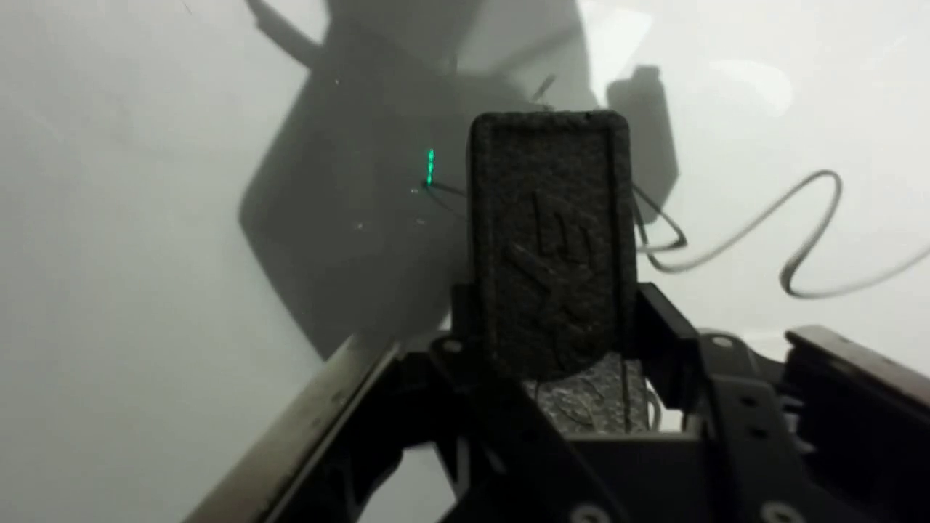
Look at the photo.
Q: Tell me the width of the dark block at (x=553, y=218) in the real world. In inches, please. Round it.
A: 2 in
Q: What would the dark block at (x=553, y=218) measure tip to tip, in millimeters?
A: 81 mm
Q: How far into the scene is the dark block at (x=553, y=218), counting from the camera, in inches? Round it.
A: 6 in
